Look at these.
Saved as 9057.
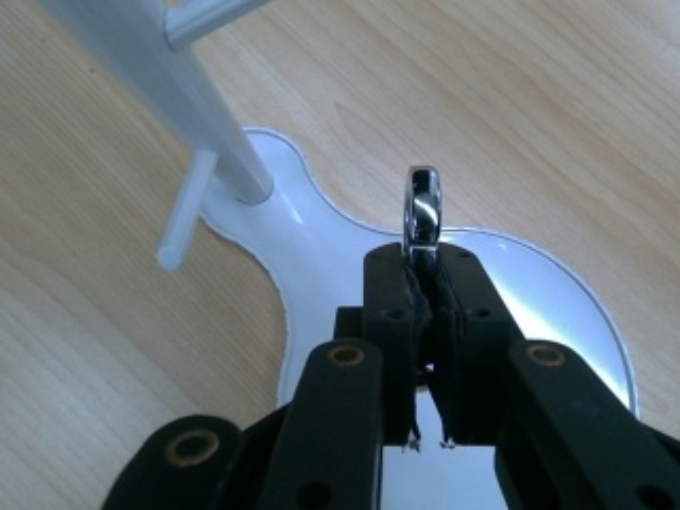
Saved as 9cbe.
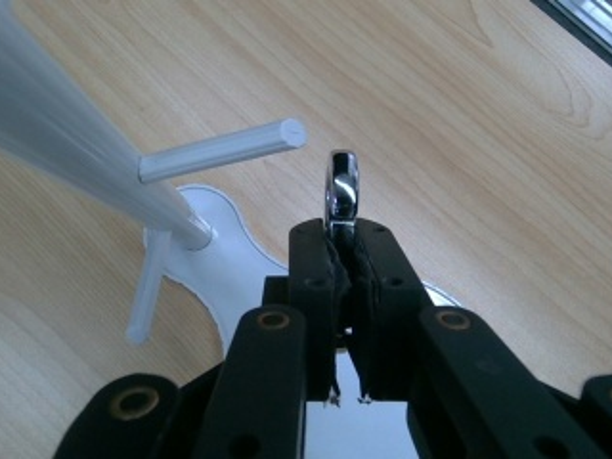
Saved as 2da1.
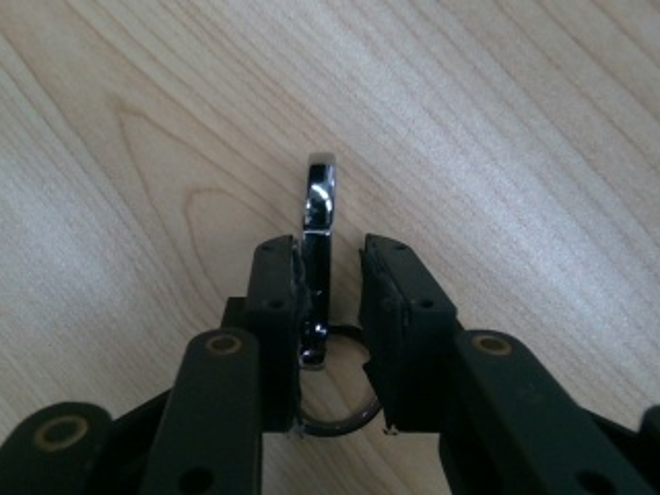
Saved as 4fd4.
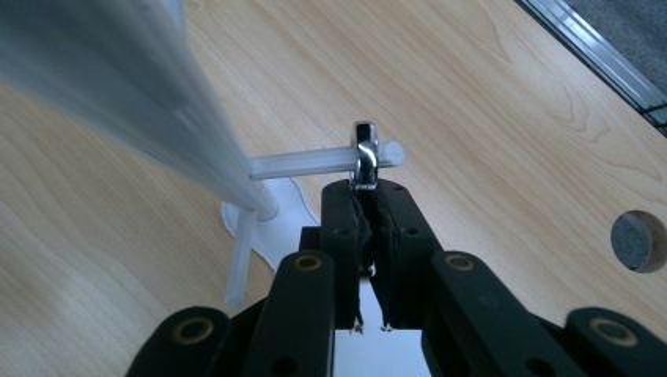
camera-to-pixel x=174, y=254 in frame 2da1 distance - 11.2 cm.
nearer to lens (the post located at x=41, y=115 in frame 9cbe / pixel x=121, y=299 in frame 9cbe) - The post located at x=41, y=115 in frame 9cbe.
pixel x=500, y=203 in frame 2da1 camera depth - 11.2 cm.
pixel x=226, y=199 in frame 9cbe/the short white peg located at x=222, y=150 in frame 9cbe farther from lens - Pixel x=226, y=199 in frame 9cbe.
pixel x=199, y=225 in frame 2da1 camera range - 11.1 cm.
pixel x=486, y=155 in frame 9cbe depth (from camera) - 27.0 cm.
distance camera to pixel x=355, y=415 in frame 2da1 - 11.5 cm.
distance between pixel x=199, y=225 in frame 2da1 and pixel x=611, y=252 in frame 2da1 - 10.1 cm.
